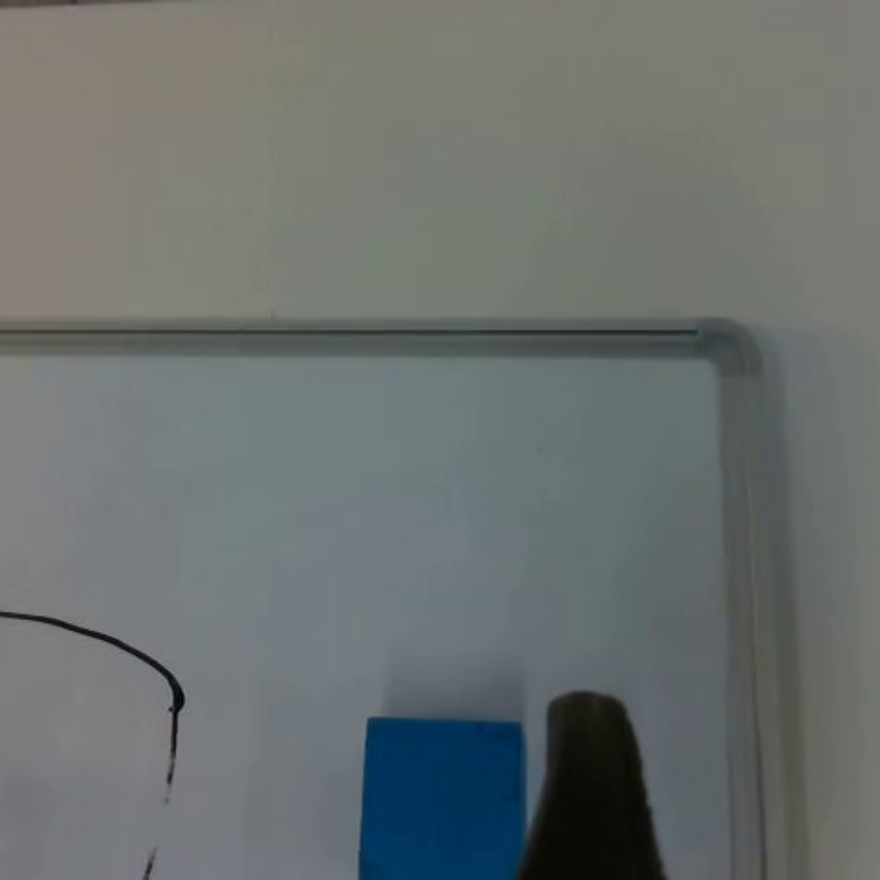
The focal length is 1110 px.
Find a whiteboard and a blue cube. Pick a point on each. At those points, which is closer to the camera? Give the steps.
Whiteboard: at (343, 536), depth ≈ 43.5 cm
Blue cube: at (440, 780), depth ≈ 34.9 cm
Comparison: 34.9 < 43.5
Closer to the camera: blue cube
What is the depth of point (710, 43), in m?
0.508
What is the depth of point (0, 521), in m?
0.455
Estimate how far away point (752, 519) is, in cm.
42.1
